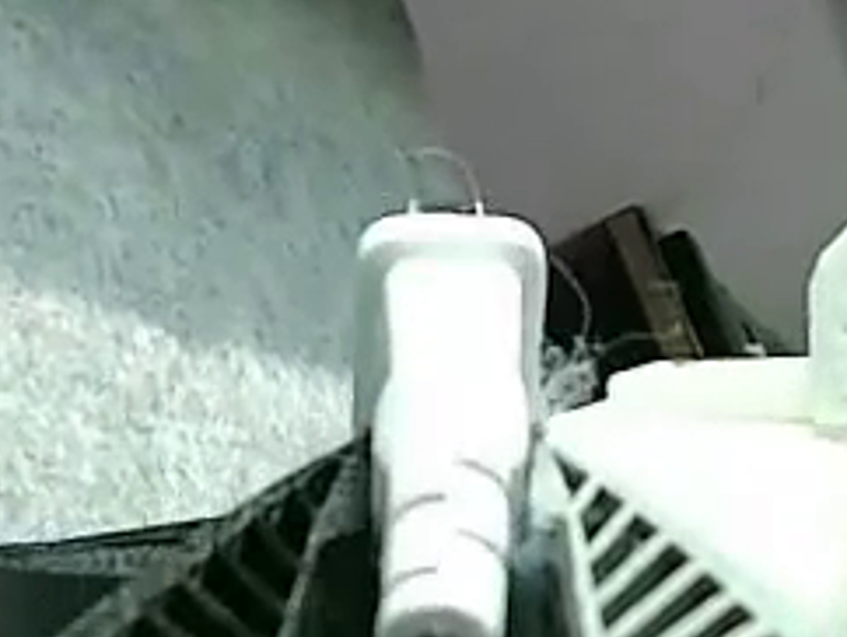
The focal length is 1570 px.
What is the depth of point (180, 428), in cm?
34.2
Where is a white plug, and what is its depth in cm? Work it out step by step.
Location: (449, 344)
Endpoints: (372, 469), (526, 469)
Size in pixels = 526 - 372 = 154 px
Real size ~ 1.2 cm
Depth = focal length * real size / size in pixels = 1570 * 1.2 / 154 = 12.2 cm
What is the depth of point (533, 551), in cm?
11.9
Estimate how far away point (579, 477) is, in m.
0.126
